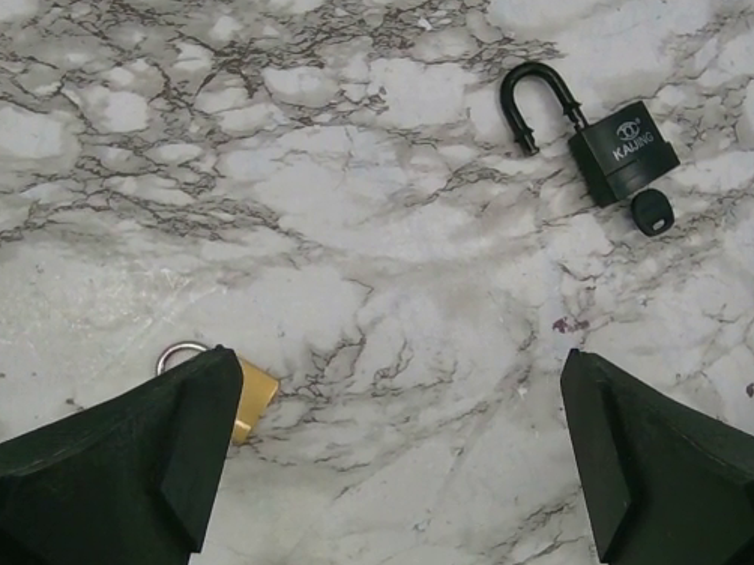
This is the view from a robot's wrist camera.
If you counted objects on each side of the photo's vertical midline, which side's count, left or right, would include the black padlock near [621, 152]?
right

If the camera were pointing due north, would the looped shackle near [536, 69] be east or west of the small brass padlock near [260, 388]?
east

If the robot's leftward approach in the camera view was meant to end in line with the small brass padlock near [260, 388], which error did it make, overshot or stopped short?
stopped short

